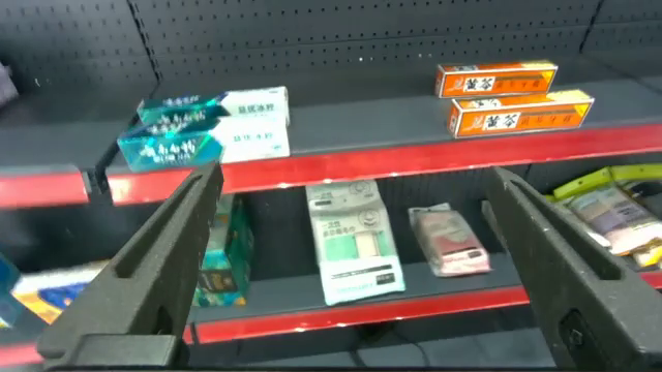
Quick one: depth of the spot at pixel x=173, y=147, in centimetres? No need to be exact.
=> 42 cm
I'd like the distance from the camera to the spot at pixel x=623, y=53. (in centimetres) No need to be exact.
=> 72 cm
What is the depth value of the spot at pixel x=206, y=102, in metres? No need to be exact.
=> 0.48 m
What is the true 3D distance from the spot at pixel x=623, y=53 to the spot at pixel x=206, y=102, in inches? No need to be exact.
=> 34 in
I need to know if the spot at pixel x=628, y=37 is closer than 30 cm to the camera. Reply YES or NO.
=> NO
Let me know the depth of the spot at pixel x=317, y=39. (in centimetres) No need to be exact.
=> 64 cm
